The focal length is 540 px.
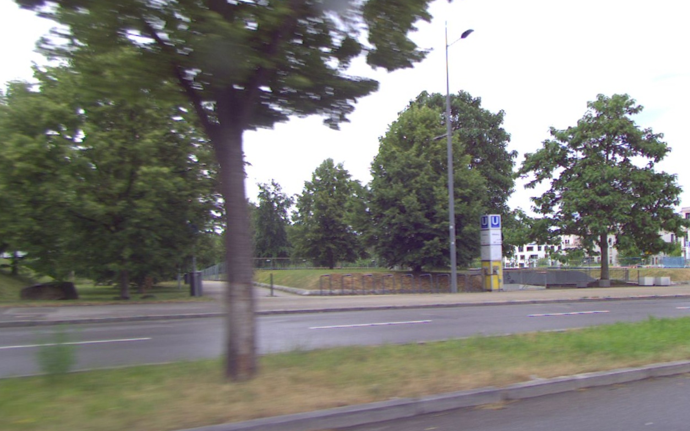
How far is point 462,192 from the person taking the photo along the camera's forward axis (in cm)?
2686

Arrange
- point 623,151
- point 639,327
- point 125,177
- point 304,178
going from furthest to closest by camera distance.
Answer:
point 304,178 → point 623,151 → point 125,177 → point 639,327

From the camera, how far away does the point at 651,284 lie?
79.6 ft

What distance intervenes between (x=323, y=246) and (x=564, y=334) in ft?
111

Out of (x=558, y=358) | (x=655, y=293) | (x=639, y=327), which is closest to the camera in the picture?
(x=558, y=358)

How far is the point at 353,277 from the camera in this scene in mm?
25188

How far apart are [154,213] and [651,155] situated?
91.6 feet

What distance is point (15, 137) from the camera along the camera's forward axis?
49.2ft

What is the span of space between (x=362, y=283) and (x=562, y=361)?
18746mm

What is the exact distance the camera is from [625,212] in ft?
102

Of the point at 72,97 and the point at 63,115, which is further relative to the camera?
the point at 63,115

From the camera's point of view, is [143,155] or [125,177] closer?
[143,155]

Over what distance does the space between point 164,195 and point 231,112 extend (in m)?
12.8

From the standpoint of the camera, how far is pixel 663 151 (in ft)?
98.4

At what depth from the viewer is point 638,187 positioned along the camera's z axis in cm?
2982

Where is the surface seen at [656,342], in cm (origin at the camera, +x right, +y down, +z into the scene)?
(456, 179, 754)

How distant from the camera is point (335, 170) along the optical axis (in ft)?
145

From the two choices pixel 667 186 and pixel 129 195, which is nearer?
pixel 129 195

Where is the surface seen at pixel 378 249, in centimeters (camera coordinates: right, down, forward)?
(172, 168, 2737)

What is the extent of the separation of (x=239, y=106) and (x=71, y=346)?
9.81 ft

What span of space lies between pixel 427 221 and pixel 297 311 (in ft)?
45.4

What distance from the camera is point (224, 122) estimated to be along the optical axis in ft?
17.9

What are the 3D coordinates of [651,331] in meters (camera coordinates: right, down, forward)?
(5.02, 1.82, 8.44)
